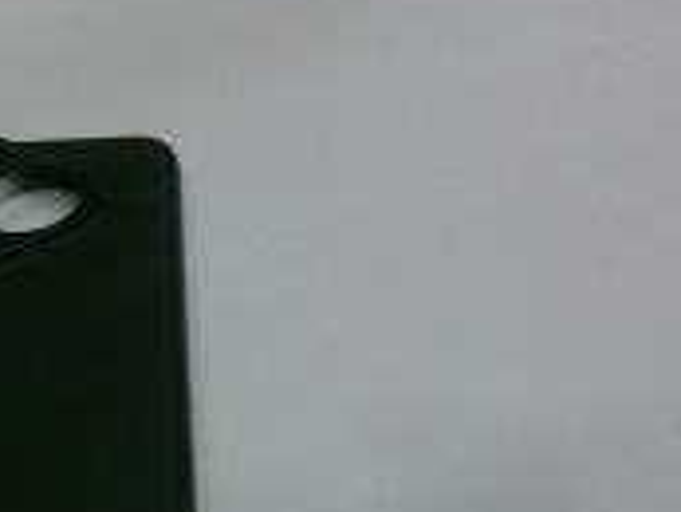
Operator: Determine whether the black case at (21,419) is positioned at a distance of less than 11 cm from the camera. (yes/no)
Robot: no
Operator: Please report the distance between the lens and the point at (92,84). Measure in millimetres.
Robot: I'd estimate 293 mm.
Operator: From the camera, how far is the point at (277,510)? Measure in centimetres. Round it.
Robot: About 18 cm from the camera.
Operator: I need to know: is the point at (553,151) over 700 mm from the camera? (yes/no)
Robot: no
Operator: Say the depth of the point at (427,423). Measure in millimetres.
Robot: 199 mm or so.
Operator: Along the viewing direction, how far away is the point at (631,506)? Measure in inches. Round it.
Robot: Its depth is about 7 in.
